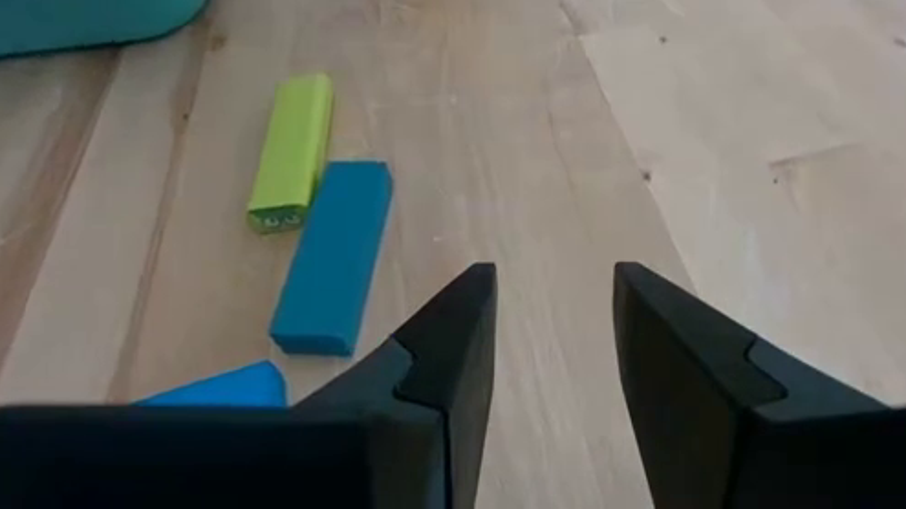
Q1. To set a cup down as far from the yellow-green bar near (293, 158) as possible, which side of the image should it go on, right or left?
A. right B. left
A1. A

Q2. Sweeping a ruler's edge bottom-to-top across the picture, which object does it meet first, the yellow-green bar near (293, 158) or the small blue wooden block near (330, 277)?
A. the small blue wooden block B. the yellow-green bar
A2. A

